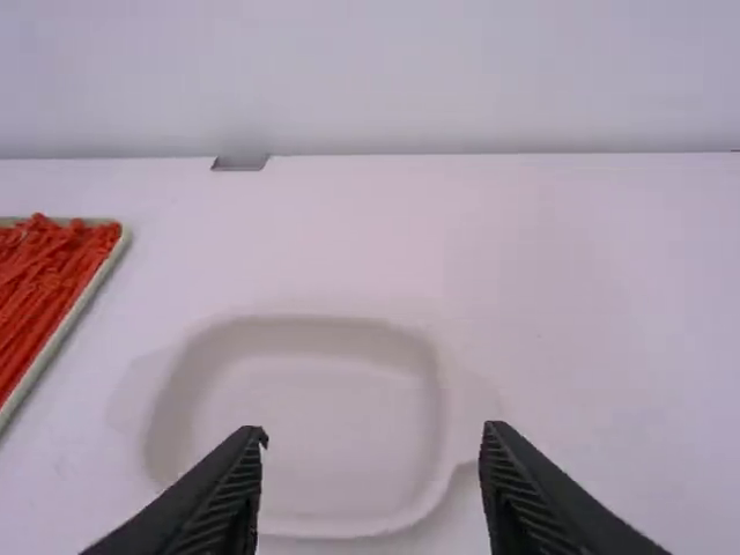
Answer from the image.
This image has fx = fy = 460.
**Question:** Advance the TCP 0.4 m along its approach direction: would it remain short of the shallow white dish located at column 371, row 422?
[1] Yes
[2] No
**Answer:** [2] No

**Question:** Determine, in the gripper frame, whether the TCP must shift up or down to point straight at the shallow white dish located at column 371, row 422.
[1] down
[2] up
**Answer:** [1] down

